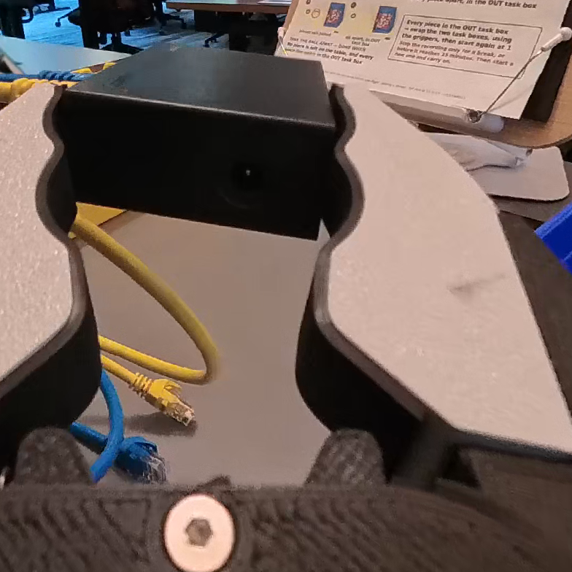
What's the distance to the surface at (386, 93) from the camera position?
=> 53.5cm.
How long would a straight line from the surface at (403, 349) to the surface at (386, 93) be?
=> 50.1cm.
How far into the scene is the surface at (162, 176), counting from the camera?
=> 11.3cm.
